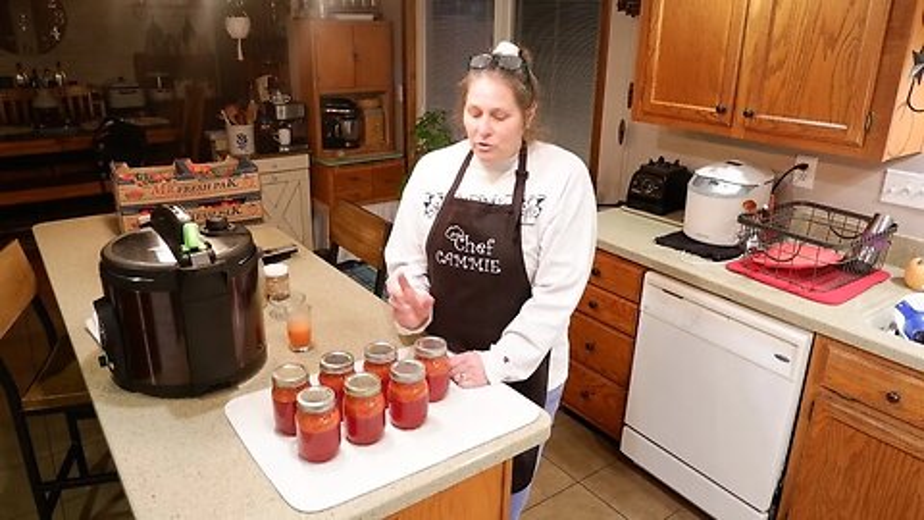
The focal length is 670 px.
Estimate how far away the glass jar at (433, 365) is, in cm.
125.6
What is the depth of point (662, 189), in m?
2.682
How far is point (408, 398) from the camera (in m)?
1.156
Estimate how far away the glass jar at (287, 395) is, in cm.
114.5
